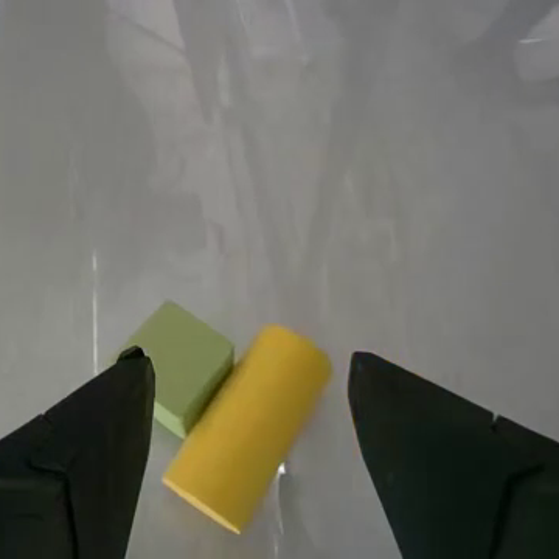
### After a quarter turn clockwise of the image, which of the light green block at <188, 348> or the yellow block at <239, 441> lies closer to the right edge?
(A) the yellow block
(B) the light green block
(B)

### Is the light green block at <188, 348> lost if only the left half of the frame is kept?
(A) no
(B) yes
(A)

### If the photo is trimmed a little at a time from the bottom, which of the light green block at <188, 348> or the yellow block at <239, 441> gets cut off first?
(A) the light green block
(B) the yellow block
(B)

### To bring the light green block at <188, 348> to the middle of the view, should the image content be dragged left or right?
(A) right
(B) left
(A)

